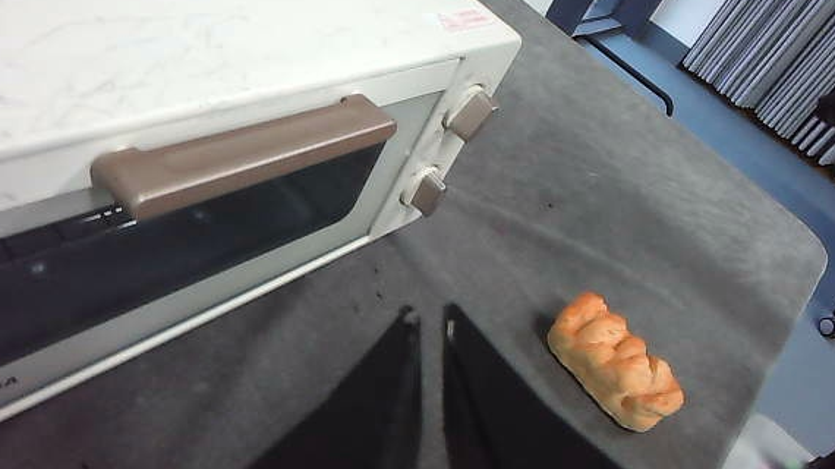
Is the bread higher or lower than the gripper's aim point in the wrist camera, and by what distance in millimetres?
226 mm down
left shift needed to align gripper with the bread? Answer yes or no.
no
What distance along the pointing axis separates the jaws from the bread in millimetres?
294 mm
